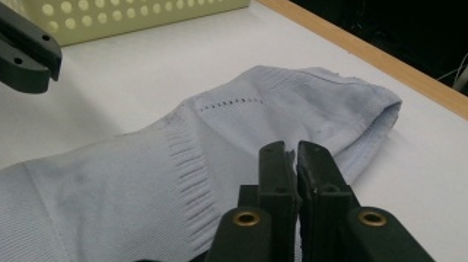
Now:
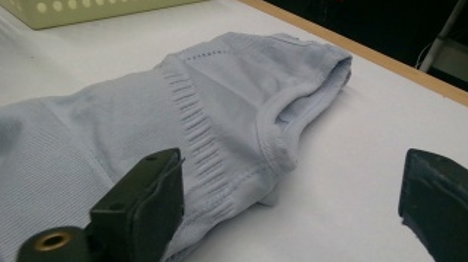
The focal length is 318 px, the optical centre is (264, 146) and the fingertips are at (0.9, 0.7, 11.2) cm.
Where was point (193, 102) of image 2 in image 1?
[202, 192]
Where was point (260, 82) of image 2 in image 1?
[288, 137]
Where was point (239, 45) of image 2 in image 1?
[268, 83]
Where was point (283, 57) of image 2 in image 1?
[319, 98]
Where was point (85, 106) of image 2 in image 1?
[72, 191]
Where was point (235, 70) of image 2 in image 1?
[260, 125]
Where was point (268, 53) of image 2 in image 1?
[302, 92]
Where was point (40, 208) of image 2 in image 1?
out of view
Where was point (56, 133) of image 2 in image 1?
[33, 230]
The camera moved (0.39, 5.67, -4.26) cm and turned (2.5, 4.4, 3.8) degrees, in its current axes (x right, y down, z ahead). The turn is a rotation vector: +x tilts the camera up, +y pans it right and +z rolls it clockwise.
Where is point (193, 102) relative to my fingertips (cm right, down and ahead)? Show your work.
Same point in image 1: (202, 192)
Lens distortion: small
With the camera's turn undone = (202, 192) rotated by (-2.5, -4.4, -3.8) degrees = (179, 212)
Parallax in y = 212 - 102 = 110 px
Pixels from centre = 212 - 146 = 66 px
Depth = (focal length × move down - pixels from centre × move ahead) / parallax = (318 × 5.67 - 66 × (-4.26)) / 110 = (1803.06 - (-281.16)) / 110 = 2084.22 / 110 = 18.9 cm
Right of the camera = (x - centre x) × depth / focal length = (193 - 264) × 18.9 / 318 = -4.2 cm
Down from the camera = (y - centre y) × depth / focal length = (102 - 146) × 18.9 / 318 = -2.6 cm
Offset = (right, down, depth) - fingertips = (-4.2, -2.6, 18.9) - (0.9, 0.7, 11.2) = (-5.1, -3.3, 7.7) cm
Would the fingertips close on that exact spot? no
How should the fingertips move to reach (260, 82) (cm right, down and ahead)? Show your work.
Same point in image 1: (288, 137)
Lens distortion: small
With the camera's turn undone = (288, 137) rotated by (-2.5, -4.4, -3.8) degrees = (263, 150)
Parallax in y = 150 - 82 = 68 px
Pixels from centre = 150 - 146 = 4 px
Depth = (focal length × move down - pixels from centre × move ahead) / parallax = (318 × 5.67 - 4 × (-4.26)) / 68 = (1803.06 - (-17.04)) / 68 = 1820.1 / 68 = 26.8 cm
Right of the camera = (x - centre x) × depth / focal length = (260 - 264) × 26.8 / 318 = -0.3 cm
Down from the camera = (y - centre y) × depth / focal length = (82 - 146) × 26.8 / 318 = -5.4 cm
Offset = (right, down, depth) - fingertips = (-0.3, -5.4, 26.8) - (0.9, 0.7, 11.2) = (-1.2, -6.1, 15.6) cm
Would the fingertips close on that exact spot? no
